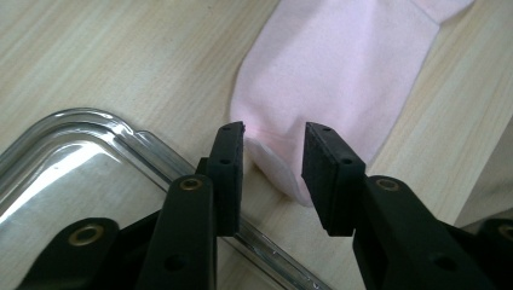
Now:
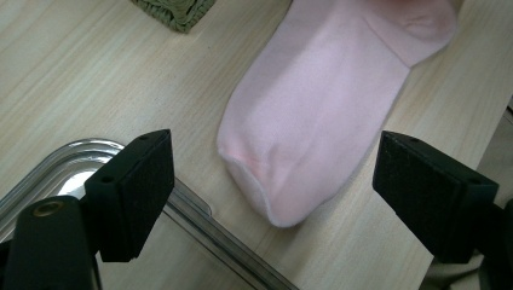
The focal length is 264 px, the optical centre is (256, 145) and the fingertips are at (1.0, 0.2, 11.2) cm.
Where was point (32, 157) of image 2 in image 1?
[12, 129]
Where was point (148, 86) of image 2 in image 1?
[141, 50]
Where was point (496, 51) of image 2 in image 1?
out of view
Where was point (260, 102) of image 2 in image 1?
[277, 71]
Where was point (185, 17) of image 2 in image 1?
out of view
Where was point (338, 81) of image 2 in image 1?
[358, 46]
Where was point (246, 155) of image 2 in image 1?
[265, 129]
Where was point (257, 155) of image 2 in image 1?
[279, 129]
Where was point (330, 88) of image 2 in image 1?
[350, 53]
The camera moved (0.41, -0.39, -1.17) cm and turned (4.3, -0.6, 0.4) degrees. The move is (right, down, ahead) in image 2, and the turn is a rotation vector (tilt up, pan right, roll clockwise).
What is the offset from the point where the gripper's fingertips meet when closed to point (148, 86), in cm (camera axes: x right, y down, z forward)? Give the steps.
Match in image 1: (141, 50)
Lens distortion: small
With the camera's turn undone = (141, 50) rotated by (-4.3, 0.6, -0.4) degrees = (146, 73)
Parallax in y = 73 - 86 = -13 px
Pixels from centre = 73 - 145 = -72 px
Depth = (focal length * move down - pixels from centre * move ahead) / parallax = (264 * (-0.39) - (-72) * (-1.17)) / (-13) = (-102.96 - 84.24) / (-13) = -187.2 / (-13) = 14.4 cm
Right of the camera = (x - centre x) * depth / focal length = (148 - 256) * 14.4 / 264 = -5.9 cm
Down from the camera = (y - centre y) * depth / focal length = (86 - 145) * 14.4 / 264 = -3.2 cm
From the fingertips = (right, down, depth) - fingertips = (-5.9, -3.2, 14.4) - (1.0, 0.2, 11.2) = (-6.9, -3.4, 3.2) cm
Between the fingers? no
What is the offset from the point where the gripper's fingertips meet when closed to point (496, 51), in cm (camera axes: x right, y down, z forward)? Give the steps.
Match in image 1: out of view, so can't triangulate
Estimated depth: about 16.5 cm
Right of the camera: about 15.2 cm
Down from the camera: about -5.9 cm
From the fingertips = (right, down, depth) - fingertips = (15.2, -5.9, 16.5) - (1.0, 0.2, 11.2) = (14.2, -6.1, 5.3) cm
Between the fingers? no
